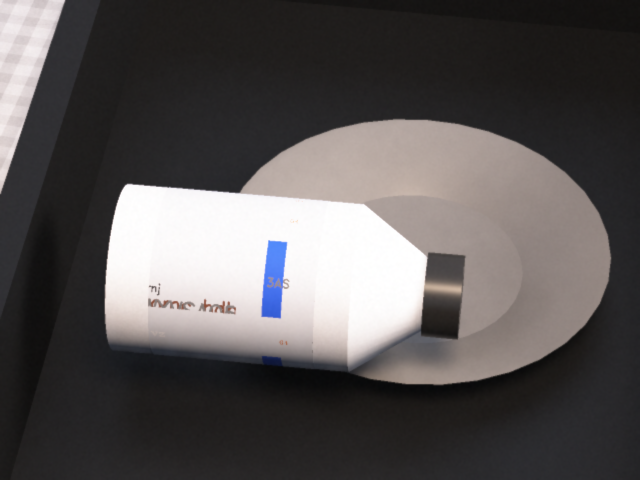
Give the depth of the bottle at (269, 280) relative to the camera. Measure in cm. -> Its depth is about 77.3 centimetres.
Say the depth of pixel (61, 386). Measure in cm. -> The depth is 82.6 centimetres.
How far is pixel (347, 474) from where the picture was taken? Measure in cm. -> The depth is 79.8 centimetres.
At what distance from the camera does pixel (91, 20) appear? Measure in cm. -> Maybe 86.9 centimetres.
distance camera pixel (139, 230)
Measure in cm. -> 78.0 centimetres.
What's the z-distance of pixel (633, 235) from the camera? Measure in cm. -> 89.3 centimetres, roughly.
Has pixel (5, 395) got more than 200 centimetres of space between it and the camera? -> No.
